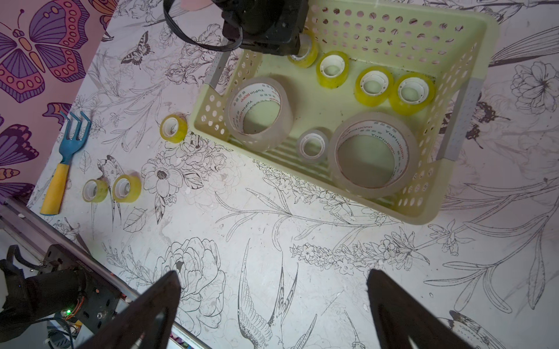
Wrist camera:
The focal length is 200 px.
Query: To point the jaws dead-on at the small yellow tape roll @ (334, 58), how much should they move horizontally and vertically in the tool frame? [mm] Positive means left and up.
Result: -90, +98
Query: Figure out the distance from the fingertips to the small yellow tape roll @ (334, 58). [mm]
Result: 310
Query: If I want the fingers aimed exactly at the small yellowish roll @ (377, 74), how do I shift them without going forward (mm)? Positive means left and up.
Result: -143, +79
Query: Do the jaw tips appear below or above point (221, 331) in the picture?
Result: above
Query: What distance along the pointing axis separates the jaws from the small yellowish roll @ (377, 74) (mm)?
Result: 243
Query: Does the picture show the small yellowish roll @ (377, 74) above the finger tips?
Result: yes
